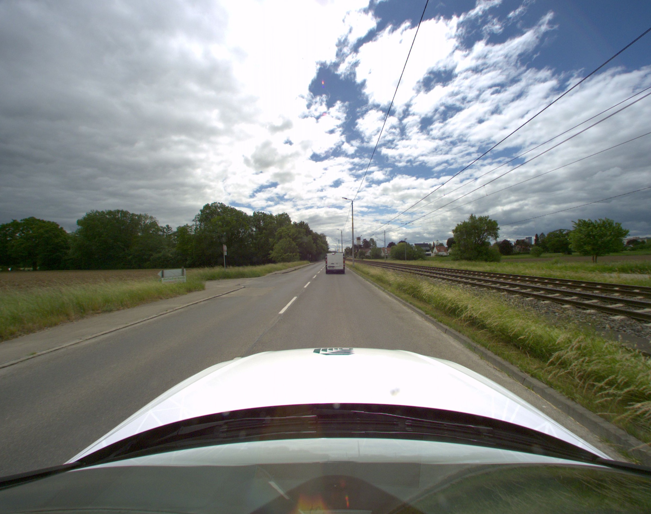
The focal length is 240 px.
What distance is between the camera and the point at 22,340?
16.9 ft

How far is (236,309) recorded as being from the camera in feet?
25.0

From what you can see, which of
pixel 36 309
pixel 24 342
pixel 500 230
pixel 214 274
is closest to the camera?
pixel 24 342

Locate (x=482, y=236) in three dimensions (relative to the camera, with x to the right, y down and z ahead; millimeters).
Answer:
(27662, -3422, 44172)

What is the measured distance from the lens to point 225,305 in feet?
27.3

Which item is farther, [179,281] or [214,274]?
[214,274]

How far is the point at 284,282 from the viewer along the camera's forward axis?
1633 cm

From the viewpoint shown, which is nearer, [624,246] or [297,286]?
[297,286]

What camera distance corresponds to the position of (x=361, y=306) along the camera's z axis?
7.60m

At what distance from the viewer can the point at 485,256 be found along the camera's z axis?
4168 cm

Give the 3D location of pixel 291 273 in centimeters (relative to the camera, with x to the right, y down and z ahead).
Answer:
(-427, 194, 2730)

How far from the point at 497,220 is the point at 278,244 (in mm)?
54838

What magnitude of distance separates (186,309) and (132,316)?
1369 millimetres

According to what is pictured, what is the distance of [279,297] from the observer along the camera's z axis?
971cm

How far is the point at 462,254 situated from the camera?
4510 centimetres

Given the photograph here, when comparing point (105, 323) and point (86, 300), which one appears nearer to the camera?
point (105, 323)

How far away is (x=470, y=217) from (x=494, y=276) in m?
32.2

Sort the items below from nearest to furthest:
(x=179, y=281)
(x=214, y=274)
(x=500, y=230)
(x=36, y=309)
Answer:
1. (x=36, y=309)
2. (x=179, y=281)
3. (x=214, y=274)
4. (x=500, y=230)

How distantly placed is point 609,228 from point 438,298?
90.7ft

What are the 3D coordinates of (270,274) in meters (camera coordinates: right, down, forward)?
(-6.29, 2.00, 25.73)

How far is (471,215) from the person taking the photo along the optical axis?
4380 centimetres

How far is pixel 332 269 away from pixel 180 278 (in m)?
12.5

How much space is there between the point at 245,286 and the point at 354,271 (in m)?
13.7
